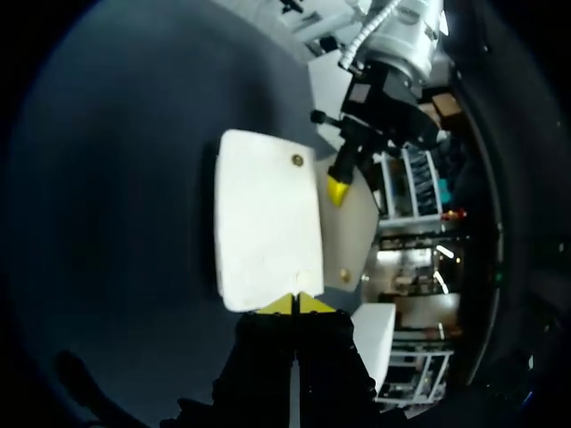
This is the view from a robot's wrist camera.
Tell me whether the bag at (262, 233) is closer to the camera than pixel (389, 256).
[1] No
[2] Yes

2

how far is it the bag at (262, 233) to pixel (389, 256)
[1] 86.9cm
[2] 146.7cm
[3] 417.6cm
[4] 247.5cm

3

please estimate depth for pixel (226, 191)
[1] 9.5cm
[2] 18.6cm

2

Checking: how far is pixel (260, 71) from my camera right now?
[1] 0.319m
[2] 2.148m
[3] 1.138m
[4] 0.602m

1

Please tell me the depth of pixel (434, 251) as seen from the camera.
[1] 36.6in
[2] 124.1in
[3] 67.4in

2

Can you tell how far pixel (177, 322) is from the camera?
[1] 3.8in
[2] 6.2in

2

